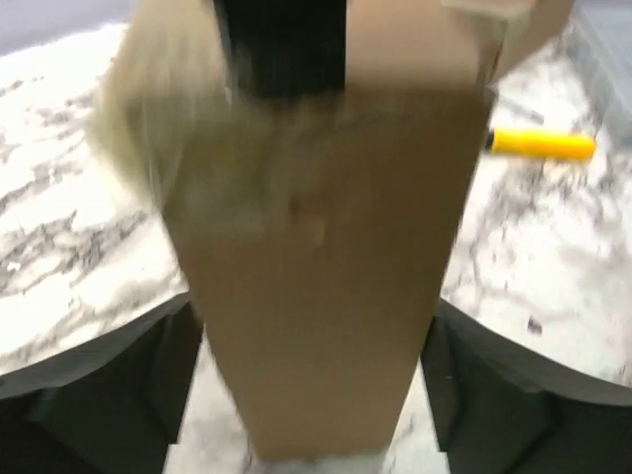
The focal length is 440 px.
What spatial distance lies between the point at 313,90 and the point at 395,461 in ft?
0.615

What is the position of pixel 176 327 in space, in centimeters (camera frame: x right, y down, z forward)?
(-3.9, 2.5, 12.3)

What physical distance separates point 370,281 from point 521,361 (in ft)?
0.117

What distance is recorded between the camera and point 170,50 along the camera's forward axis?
0.239ft

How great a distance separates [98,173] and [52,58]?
22.1 centimetres

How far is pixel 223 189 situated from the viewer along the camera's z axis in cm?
7.8

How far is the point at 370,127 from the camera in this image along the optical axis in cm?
7.0

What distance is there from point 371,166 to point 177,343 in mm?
81

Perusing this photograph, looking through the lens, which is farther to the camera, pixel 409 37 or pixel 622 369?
pixel 622 369

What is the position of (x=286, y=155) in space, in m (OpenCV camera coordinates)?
(-0.005, -0.014, 0.073)

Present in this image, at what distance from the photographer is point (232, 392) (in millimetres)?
142

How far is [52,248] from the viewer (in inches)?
11.46

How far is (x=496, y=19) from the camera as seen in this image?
397 millimetres

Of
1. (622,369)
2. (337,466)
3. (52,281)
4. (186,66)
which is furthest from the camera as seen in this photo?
(52,281)

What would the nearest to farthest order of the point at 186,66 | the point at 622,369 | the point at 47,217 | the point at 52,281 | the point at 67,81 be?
the point at 186,66 < the point at 622,369 < the point at 52,281 < the point at 47,217 < the point at 67,81

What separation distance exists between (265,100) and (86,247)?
0.268 m

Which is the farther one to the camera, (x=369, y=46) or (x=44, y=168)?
(x=44, y=168)

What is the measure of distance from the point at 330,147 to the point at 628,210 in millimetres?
328

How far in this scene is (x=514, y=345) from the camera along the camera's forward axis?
0.315ft

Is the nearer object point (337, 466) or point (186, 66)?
point (186, 66)

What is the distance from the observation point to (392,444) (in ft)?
0.670

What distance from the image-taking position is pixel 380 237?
0.294 ft

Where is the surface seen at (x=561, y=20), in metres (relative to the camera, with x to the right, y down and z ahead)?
(0.283, -0.249, 0.500)
